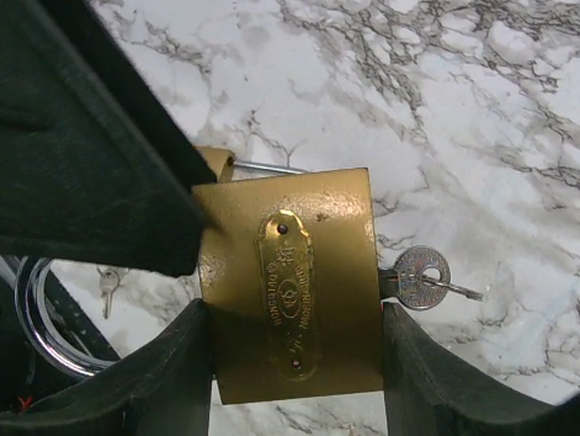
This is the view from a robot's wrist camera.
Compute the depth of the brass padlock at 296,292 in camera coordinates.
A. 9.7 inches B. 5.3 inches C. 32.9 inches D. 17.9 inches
B
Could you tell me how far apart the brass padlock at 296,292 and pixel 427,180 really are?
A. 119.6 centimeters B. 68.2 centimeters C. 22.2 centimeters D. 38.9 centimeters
C
